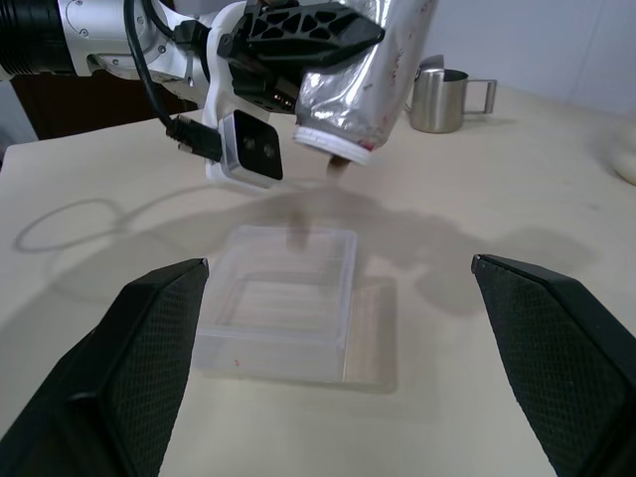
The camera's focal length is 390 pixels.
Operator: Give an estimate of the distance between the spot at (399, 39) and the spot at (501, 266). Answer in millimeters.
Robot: approx. 134 millimeters
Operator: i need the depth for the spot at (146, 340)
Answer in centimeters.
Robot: approx. 6.7 centimeters
